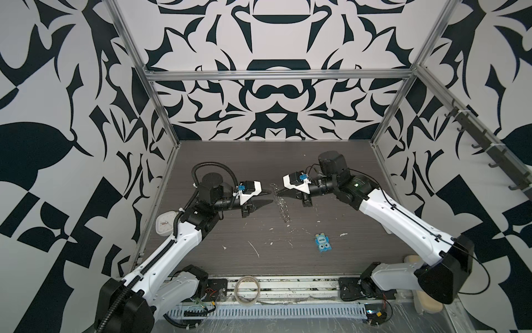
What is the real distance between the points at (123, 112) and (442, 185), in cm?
126.4
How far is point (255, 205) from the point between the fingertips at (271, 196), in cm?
7.3
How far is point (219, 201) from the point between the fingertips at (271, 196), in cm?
16.7
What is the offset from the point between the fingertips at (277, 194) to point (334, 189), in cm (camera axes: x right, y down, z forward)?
14.8, -3.0, -10.5
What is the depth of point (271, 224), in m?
0.915
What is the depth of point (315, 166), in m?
0.616
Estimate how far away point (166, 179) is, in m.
1.102
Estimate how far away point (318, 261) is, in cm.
82.0
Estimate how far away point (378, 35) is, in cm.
84.0
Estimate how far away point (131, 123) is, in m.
0.873
